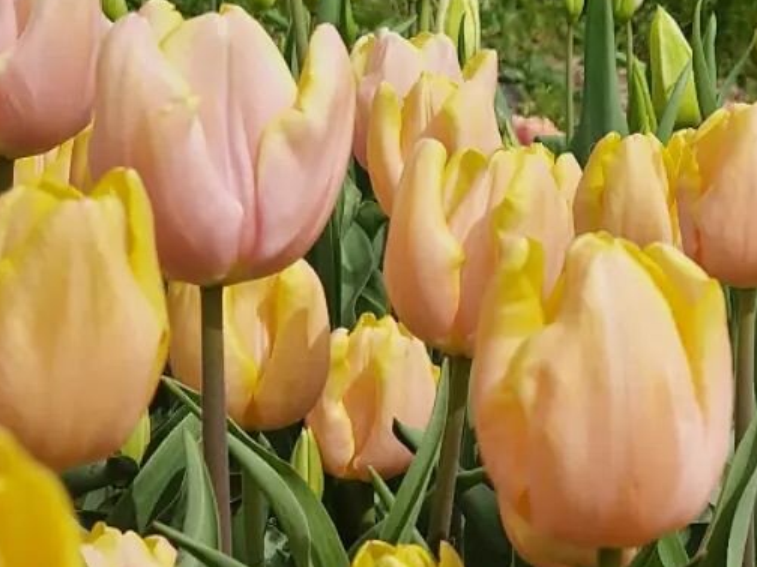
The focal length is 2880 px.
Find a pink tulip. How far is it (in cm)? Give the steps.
Position in the image: (224, 137)
Opposite edges: (144, 5), (299, 257)
Span in the image = √((299 - 144)² + (257 - 5)²) = 296 px
True span ≈ 6.5 cm
Depth = focal length · true span / span in the image = 2880 · 6.5 / 296 = 63.2 cm
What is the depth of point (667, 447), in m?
0.522
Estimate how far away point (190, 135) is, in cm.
62.6
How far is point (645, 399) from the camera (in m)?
0.521
